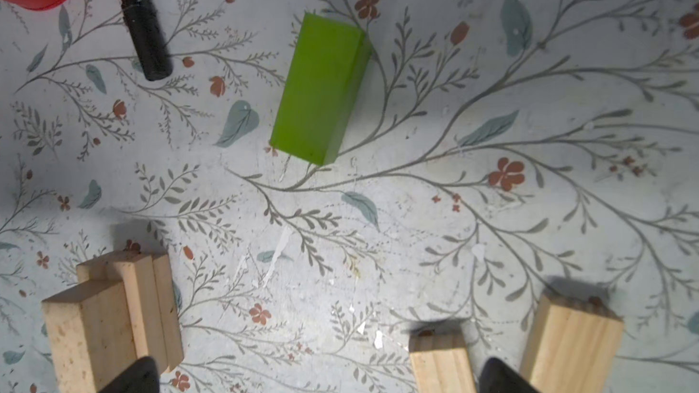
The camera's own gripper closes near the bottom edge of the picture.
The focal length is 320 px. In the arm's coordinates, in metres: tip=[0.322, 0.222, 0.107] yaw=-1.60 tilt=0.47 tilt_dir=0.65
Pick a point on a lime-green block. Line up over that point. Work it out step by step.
Lime-green block: at (320, 89)
Where the gripper would land: (367, 266)
Offset right in the picture ≈ -0.019 m
Offset up in the picture ≈ 0.088 m
Picture right, in the arm's axes = (cos(yaw), sin(yaw)) = (cos(-1.60), sin(-1.60)) = (-0.029, -1.000)
Picture up, in the arm's axes = (-sin(yaw), cos(yaw)) = (1.000, -0.029)
Move = offset right · picture right + offset up · picture up = -0.019 · (-0.029, -1.000) + 0.088 · (1.000, -0.029) = (0.089, 0.016) m
Target = tip + move = (0.322, 0.222) + (0.089, 0.016) = (0.411, 0.238) m
Length of the move = √(0.089² + 0.016²) = 0.090 m
Lined up to begin with (within 0.02 m)? 0.090 ≥ 0.02, so no
